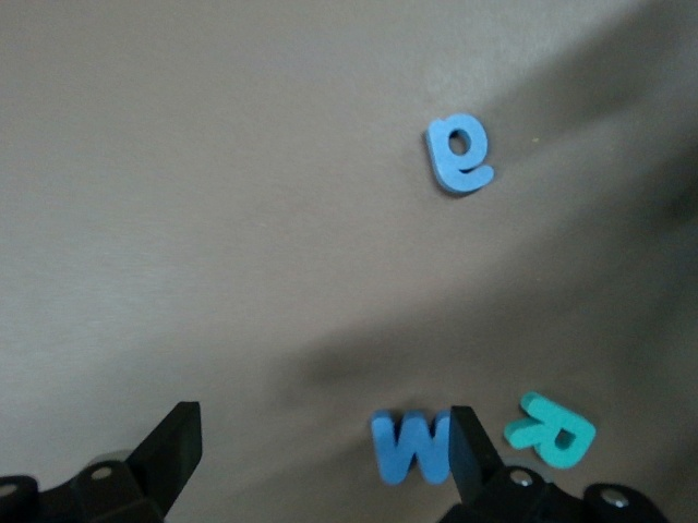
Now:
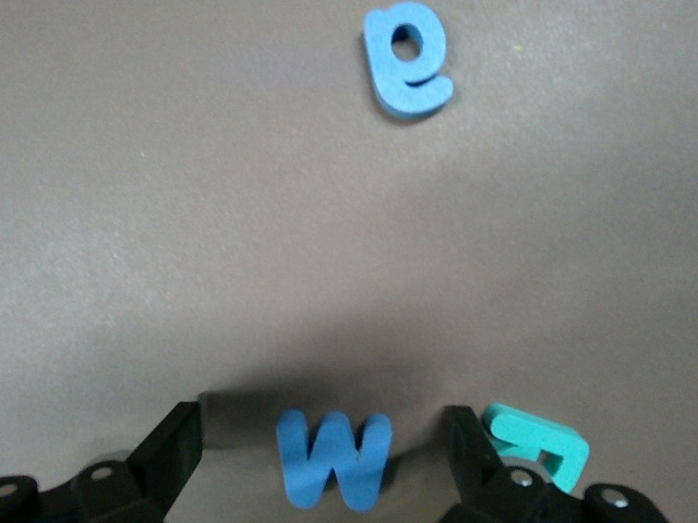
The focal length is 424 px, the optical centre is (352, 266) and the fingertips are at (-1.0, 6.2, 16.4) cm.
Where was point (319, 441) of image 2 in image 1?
[403, 433]
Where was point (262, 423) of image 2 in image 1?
[357, 420]
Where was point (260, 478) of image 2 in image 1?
[359, 463]
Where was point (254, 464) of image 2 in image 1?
[353, 452]
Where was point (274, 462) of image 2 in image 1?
[369, 450]
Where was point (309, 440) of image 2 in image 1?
[395, 433]
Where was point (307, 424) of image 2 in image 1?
[393, 420]
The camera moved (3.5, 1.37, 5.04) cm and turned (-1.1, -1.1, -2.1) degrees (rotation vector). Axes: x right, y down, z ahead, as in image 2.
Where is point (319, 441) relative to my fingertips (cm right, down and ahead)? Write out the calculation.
In image 1: (403, 433)
Lens distortion: small
With the camera's turn undone = (403, 433) rotated by (1.1, 1.1, 2.1) degrees = (405, 426)
Parallax in x = 405 - 319 = 86 px
Pixels from centre = 405 - 352 = 53 px
Depth = (focal length × move right - pixels from centre × move ahead) / parallax = (424 × 3.5 - 53 × 5.04) / 86 = (1484 - 267.12) / 86 = 1216.88 / 86 = 14.1 cm
Right of the camera = (x - centre x) × depth / focal length = (319 - 352) × 14.1 / 424 = -1.1 cm
Down from the camera = (y - centre y) × depth / focal length = (441 - 266) × 14.1 / 424 = 5.8 cm
Offset = (right, down, depth) - fingertips = (-1.1, 5.8, 14.1) - (-1.0, 6.2, 16.4) = (-0.1, -0.4, -2.3) cm
Would the fingertips close on that exact spot? yes
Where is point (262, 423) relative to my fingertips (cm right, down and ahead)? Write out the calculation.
In image 1: (357, 420)
Lens distortion: small
With the camera's turn undone = (357, 420) rotated by (1.1, 1.1, 2.1) degrees = (360, 411)
Parallax in x = 360 - 262 = 98 px
Pixels from centre = 360 - 352 = 8 px
Depth = (focal length × move right - pixels from centre × move ahead) / parallax = (424 × 3.5 - 8 × 5.04) / 98 = (1484 - 40.32) / 98 = 1443.68 / 98 = 14.7 cm
Right of the camera = (x - centre x) × depth / focal length = (262 - 352) × 14.7 / 424 = -3.1 cm
Down from the camera = (y - centre y) × depth / focal length = (423 - 266) × 14.7 / 424 = 5.4 cm
Offset = (right, down, depth) - fingertips = (-3.1, 5.4, 14.7) - (-1.0, 6.2, 16.4) = (-2.1, -0.8, -1.7) cm
Would the fingertips close on that exact spot? maybe
